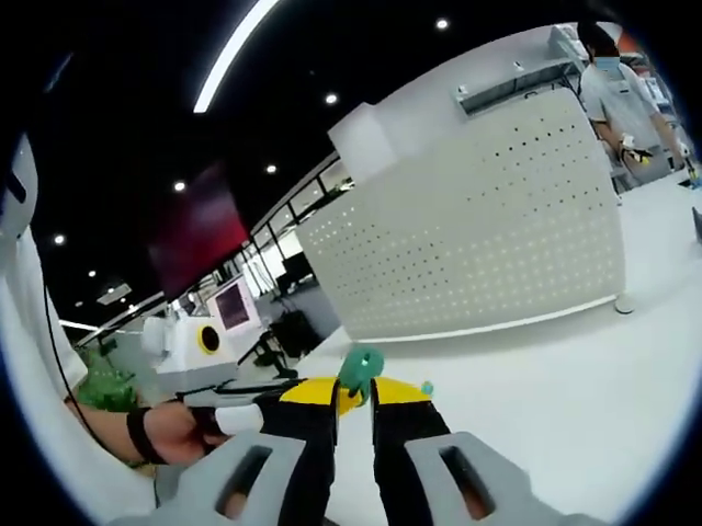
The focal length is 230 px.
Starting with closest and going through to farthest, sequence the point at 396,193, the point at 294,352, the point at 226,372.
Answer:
the point at 226,372 → the point at 396,193 → the point at 294,352

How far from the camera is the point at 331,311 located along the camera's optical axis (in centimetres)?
247.2

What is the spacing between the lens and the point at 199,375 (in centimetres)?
14.2

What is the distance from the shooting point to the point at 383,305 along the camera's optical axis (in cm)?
54.5

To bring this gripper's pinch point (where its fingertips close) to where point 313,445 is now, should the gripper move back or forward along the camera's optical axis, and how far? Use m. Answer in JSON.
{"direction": "back", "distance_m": 0.073}

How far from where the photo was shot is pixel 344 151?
9.169ft

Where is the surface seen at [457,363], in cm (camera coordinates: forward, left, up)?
(36.9, -18.7, -16.8)

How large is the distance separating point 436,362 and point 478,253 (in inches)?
8.68

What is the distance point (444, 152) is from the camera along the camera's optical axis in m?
0.331

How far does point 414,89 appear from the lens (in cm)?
214.4

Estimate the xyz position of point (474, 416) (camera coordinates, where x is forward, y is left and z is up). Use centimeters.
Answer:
(24.0, -16.3, -20.0)

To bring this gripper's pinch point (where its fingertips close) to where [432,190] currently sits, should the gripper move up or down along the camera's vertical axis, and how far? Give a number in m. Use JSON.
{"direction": "up", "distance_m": 0.197}

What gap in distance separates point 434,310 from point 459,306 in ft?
0.185

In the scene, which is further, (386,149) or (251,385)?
(386,149)

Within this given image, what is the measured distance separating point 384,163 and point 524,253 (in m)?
2.598

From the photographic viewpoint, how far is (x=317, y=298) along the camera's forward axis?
2524mm

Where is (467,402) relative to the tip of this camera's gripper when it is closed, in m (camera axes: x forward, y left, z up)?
(0.144, -0.154, -0.139)

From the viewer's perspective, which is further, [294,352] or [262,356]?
[262,356]

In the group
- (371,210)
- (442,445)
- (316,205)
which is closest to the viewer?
(442,445)

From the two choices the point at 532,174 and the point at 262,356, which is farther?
the point at 262,356

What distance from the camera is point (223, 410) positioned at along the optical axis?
112 millimetres

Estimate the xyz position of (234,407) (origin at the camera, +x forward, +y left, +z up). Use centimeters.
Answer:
(11.5, 7.7, -8.7)

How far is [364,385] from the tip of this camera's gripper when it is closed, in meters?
0.018

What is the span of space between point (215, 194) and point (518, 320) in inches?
37.73

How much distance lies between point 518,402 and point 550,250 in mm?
245

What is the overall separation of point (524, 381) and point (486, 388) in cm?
6.2

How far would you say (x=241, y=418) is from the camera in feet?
0.368
